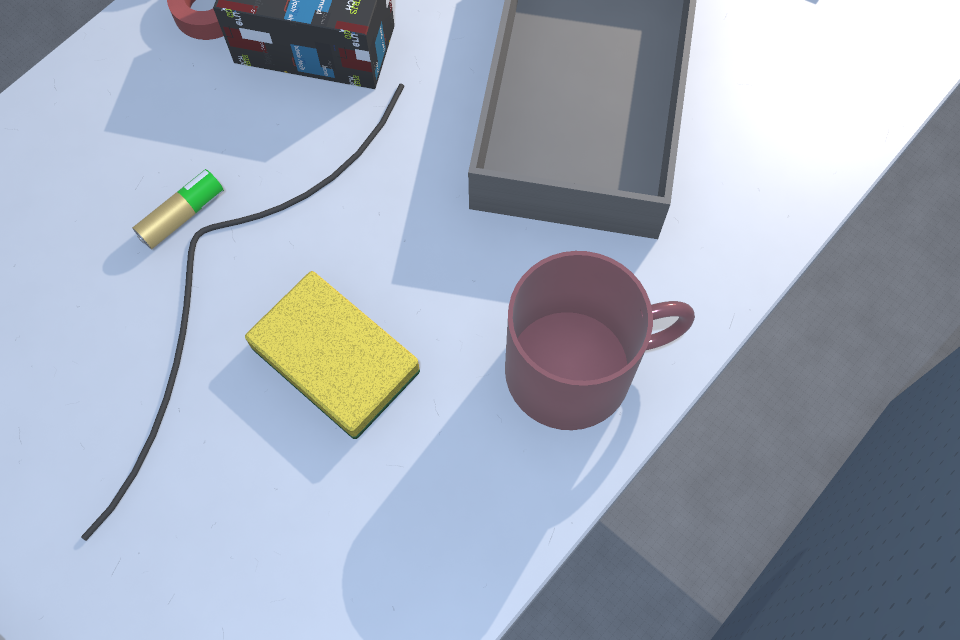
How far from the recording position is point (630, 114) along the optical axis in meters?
0.803

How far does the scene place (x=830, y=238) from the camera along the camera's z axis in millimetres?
768

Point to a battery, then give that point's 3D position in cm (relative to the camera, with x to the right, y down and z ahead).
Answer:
(178,209), at (-22.3, -8.2, 75.6)

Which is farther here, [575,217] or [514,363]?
[575,217]

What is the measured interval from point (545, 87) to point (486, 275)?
0.169 m

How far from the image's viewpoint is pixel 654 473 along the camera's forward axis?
1.662m

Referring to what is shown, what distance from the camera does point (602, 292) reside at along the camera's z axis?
0.693 m

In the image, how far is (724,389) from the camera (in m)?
1.714

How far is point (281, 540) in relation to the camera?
0.686 metres

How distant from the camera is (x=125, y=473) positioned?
2.306 feet

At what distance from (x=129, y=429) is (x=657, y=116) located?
46.0cm

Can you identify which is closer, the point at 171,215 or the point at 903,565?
the point at 171,215

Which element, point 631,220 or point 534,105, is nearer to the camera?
point 631,220

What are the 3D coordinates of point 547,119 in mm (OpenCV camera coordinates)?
(53, -157, 802)

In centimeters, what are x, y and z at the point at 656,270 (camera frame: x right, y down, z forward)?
(13.1, -3.7, 75.7)

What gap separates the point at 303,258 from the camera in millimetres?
762

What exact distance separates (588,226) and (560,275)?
103 millimetres

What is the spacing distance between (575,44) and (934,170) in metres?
1.282
